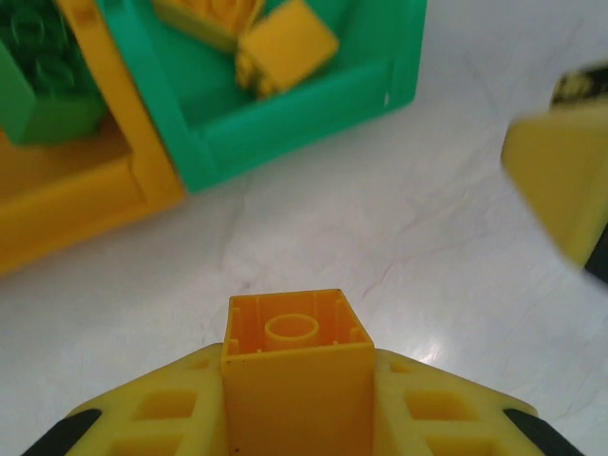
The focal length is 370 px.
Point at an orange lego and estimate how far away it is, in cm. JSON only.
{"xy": [288, 45], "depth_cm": 17.3}
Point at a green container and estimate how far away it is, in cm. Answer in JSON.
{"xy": [218, 132], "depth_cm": 15.4}
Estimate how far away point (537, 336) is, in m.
0.22
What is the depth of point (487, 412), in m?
0.06
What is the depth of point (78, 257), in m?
0.18
